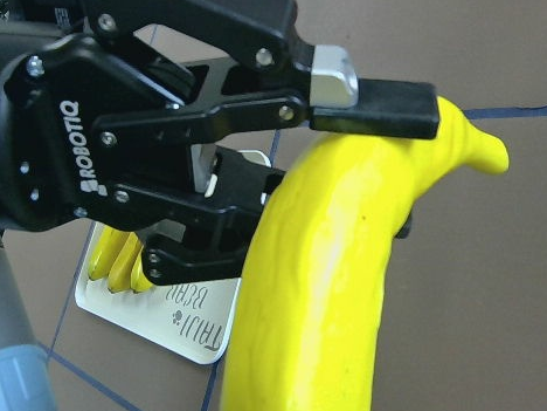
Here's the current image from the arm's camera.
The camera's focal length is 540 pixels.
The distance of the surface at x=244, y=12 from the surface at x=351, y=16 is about 54.5 cm.
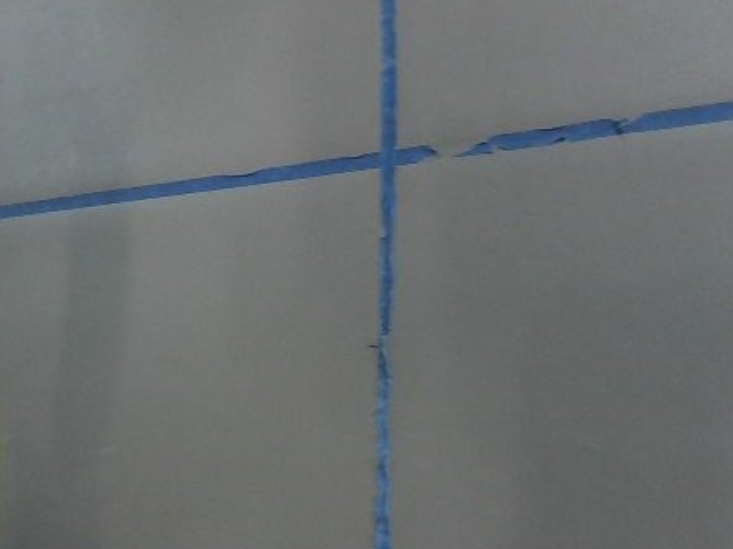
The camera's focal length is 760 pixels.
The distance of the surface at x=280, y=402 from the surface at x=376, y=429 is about 6.1 cm.
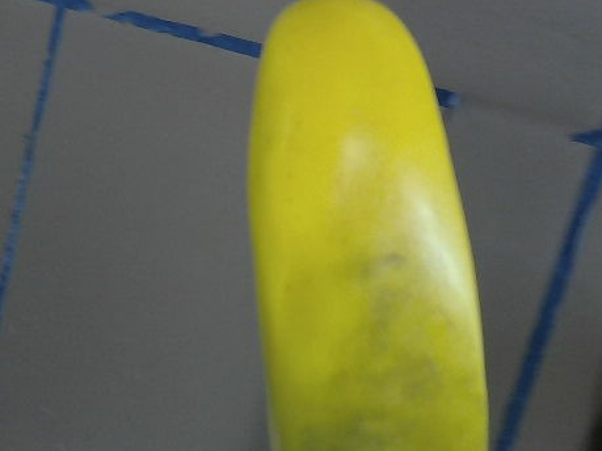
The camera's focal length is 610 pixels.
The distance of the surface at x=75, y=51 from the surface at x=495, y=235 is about 33.7 cm.
